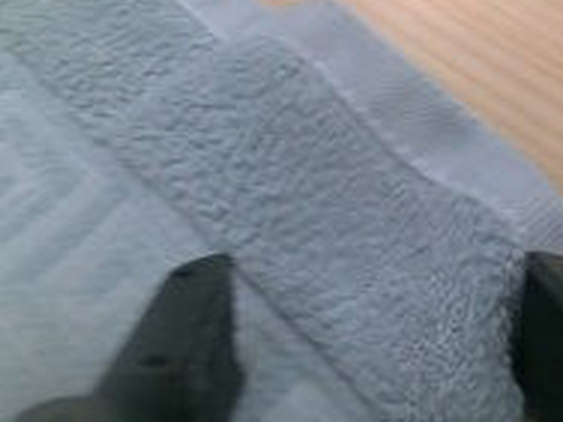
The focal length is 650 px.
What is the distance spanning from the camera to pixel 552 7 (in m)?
0.158

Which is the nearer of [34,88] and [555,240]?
[555,240]

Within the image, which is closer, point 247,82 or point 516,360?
point 516,360

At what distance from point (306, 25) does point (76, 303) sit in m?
0.076

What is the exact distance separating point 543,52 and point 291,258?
0.088 meters

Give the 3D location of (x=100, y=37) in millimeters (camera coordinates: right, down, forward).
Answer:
(-40, -38, 152)

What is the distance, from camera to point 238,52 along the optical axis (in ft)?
0.457

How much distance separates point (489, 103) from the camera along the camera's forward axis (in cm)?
14.4

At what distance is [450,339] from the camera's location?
90mm

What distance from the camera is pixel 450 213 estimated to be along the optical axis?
100 mm

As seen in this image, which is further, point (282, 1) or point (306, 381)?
point (282, 1)

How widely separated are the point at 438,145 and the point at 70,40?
8.8 centimetres

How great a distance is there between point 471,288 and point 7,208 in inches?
3.18

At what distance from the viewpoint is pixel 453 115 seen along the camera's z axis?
0.122m

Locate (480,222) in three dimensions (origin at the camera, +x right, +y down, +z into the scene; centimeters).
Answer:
(3.1, 0.2, 9.8)

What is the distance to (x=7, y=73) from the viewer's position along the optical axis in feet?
0.485

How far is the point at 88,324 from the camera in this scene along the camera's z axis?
0.100m

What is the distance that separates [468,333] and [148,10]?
0.108 metres

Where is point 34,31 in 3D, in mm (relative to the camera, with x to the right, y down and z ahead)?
(-56, -41, 156)

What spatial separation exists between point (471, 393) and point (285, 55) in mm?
77

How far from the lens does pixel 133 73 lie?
0.142 m
